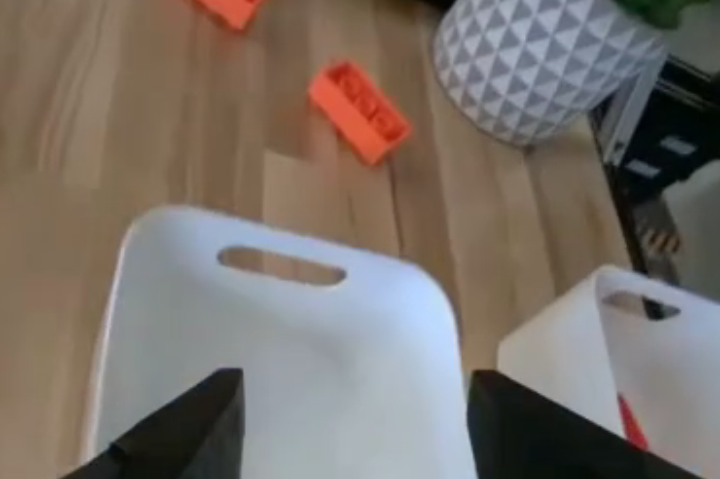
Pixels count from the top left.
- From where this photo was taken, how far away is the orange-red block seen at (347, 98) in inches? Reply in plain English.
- About 15.3 in from the camera.
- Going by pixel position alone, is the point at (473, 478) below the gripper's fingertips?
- Yes.
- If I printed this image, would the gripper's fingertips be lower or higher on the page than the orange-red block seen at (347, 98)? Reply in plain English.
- In the image, the gripper's fingertips appear lower than the orange-red block seen at (347, 98).
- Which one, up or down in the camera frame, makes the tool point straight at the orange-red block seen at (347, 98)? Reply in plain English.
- In the picture, up.
